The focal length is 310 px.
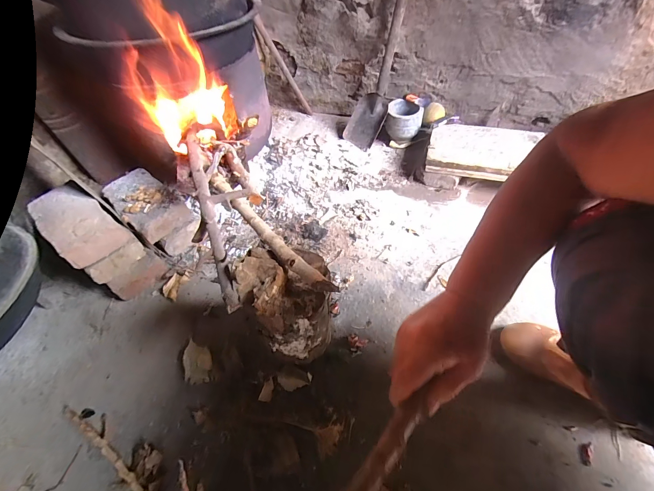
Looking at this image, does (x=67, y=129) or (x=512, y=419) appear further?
(x=67, y=129)

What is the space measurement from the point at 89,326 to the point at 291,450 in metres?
0.501

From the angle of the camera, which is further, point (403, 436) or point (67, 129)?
point (67, 129)

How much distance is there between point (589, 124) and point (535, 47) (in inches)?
25.07

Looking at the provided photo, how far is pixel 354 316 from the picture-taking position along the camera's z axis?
635mm

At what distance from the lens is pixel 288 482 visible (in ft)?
1.515

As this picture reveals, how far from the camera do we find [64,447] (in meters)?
0.526

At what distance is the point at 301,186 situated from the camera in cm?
86.7

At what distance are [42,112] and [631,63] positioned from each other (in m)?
1.414

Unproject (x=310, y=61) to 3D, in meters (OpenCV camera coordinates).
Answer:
(-0.052, -0.566, 0.962)

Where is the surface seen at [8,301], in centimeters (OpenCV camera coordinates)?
(-50.2, 8.8, 49.3)

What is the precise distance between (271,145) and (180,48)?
549 mm

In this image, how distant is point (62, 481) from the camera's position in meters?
0.496

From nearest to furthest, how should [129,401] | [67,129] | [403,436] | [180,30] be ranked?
[403,436]
[180,30]
[129,401]
[67,129]

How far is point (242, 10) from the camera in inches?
22.86

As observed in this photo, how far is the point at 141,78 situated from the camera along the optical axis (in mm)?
492

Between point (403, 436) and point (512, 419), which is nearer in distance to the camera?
point (403, 436)

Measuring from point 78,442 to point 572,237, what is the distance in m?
0.767

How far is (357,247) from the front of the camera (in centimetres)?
74.0

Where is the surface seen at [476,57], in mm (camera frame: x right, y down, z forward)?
(391, -491, 815)

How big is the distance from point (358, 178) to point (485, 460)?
686mm

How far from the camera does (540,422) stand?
499 millimetres

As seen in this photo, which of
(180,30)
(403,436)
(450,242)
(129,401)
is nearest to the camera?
(403,436)
